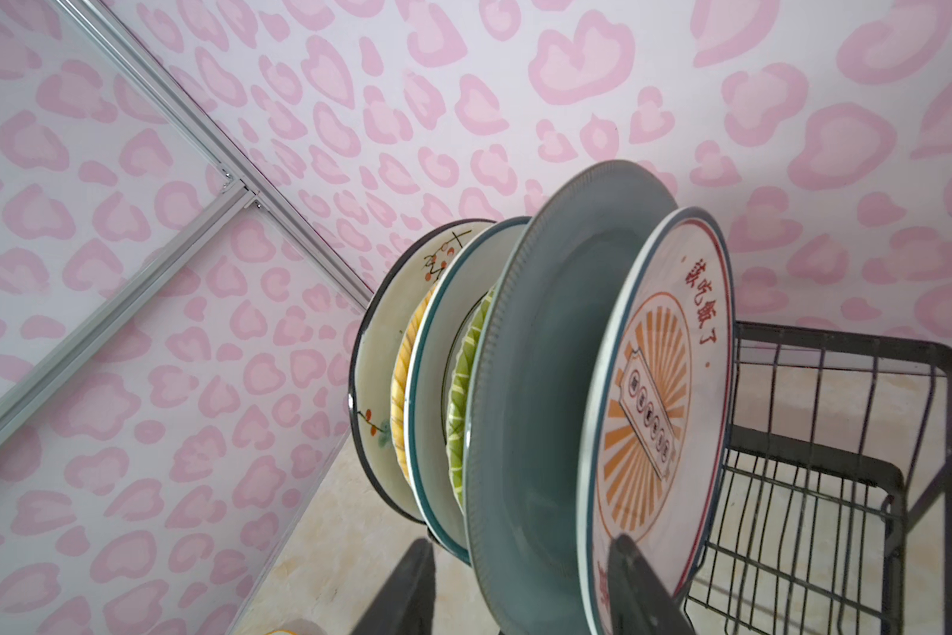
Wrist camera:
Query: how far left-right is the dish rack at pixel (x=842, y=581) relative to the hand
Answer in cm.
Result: Right by 29.6cm
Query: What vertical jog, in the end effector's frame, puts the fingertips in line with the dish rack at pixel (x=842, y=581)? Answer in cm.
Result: Down by 26.1cm
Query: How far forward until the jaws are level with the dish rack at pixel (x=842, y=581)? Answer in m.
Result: 0.161m
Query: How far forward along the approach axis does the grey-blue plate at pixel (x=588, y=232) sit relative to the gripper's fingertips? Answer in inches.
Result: 4.3in
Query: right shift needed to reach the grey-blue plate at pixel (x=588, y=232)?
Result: Yes
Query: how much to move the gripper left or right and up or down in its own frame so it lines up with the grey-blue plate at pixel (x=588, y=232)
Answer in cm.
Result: Right by 3.3cm, up by 4.6cm
